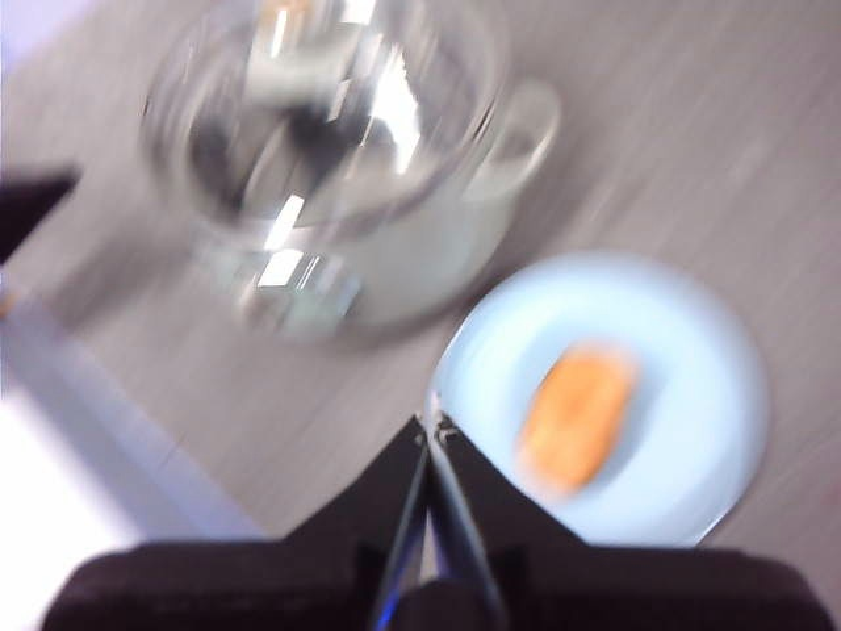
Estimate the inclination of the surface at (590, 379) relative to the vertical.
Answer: 84 deg
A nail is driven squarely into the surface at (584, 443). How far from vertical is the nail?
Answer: 21 deg
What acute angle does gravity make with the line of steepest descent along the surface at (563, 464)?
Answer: 61 deg
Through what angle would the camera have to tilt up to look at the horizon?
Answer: 60 deg
